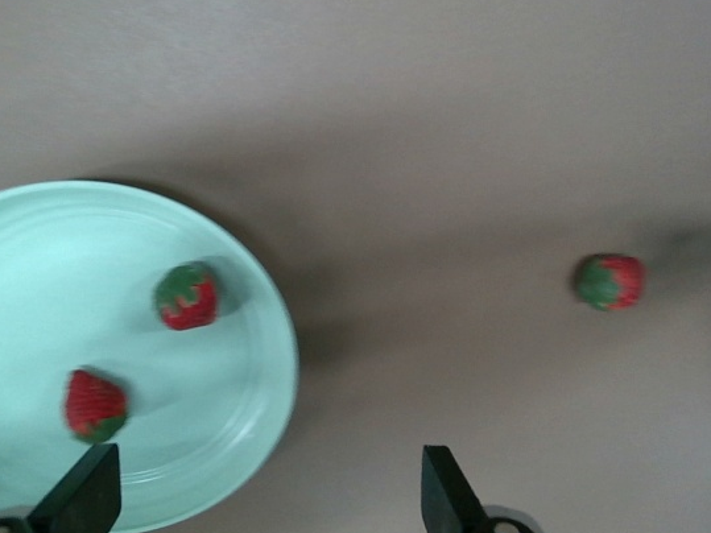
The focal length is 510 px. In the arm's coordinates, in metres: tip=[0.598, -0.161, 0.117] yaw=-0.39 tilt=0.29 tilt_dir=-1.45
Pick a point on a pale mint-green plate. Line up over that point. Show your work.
Pale mint-green plate: pixel (24, 289)
Spot straight below the gripper: (253, 312)
Gap right in the picture ≈ -0.113 m
Gap up in the picture ≈ 0.018 m
Picture right, in the arm's axes = (cos(yaw), sin(yaw)) = (cos(-0.39), sin(-0.39)) = (0.925, -0.380)
Picture up, in the arm's axes = (-sin(yaw), cos(yaw)) = (0.380, 0.925)
Move = gap right × picture right + gap up × picture up = -0.113 × (0.925, -0.380) + 0.018 × (0.380, 0.925) = (-0.098, 0.060) m
Target = tip + move = (0.598, -0.161) + (-0.098, 0.060) = (0.500, -0.101) m
Length of the move = √((-0.098)² + 0.060²) = 0.115 m
Already lined up (within 0.02 m)? 0.115 ≥ 0.02, so no
